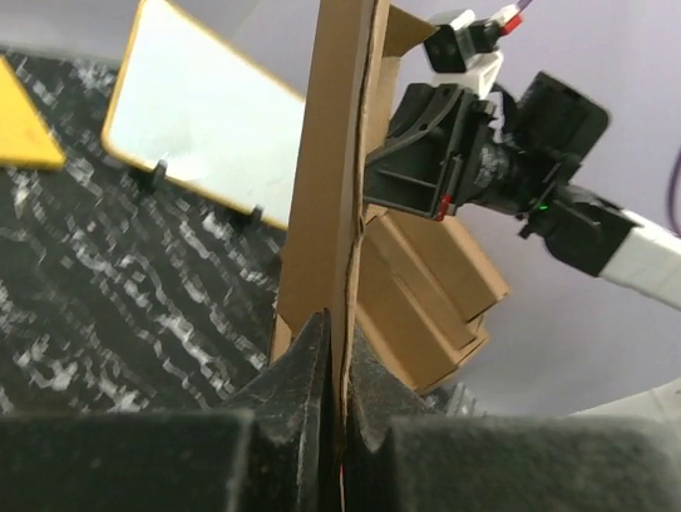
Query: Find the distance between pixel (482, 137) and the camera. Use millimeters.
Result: 366 millimeters
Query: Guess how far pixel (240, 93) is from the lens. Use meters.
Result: 0.67 meters
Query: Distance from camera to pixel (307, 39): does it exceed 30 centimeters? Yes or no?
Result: yes
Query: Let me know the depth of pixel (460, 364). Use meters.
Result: 0.61 meters
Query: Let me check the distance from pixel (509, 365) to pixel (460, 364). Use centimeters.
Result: 26 centimeters
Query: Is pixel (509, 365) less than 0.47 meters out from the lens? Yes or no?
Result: no
